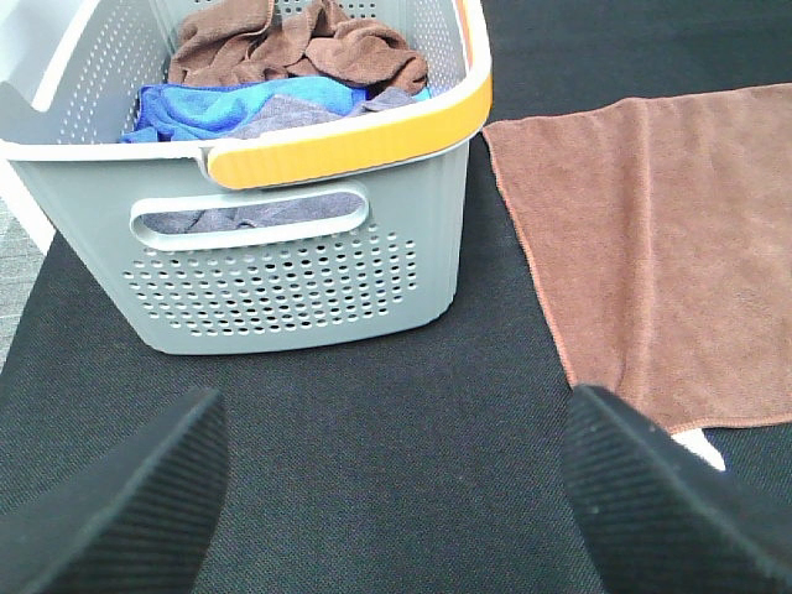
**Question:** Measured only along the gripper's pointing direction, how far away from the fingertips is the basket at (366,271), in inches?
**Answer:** 9.5in

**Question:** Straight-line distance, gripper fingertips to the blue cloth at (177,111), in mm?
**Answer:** 431mm

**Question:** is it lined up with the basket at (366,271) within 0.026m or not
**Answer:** no

